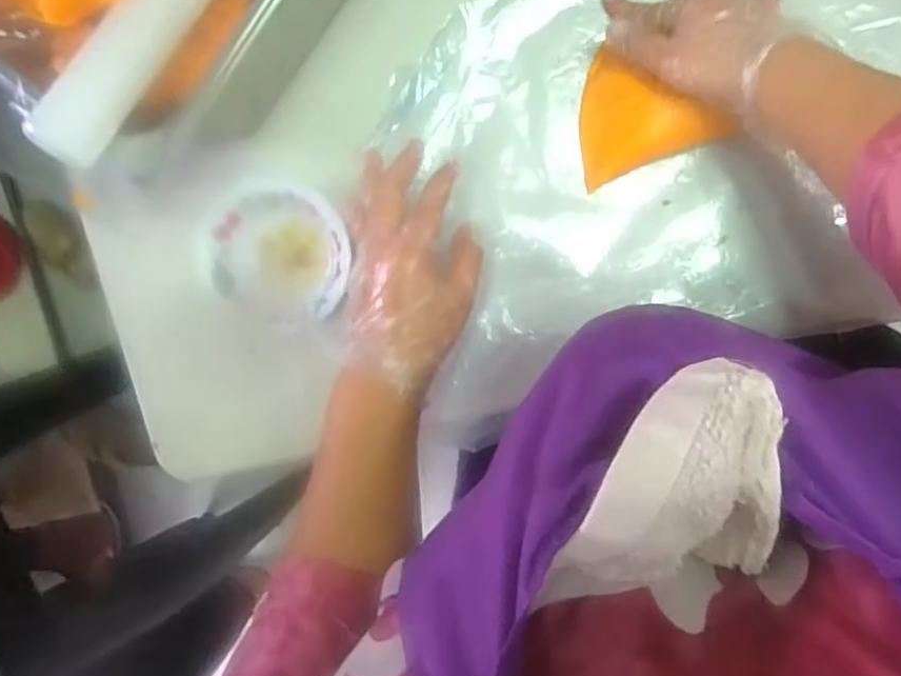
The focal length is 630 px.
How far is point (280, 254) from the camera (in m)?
0.50
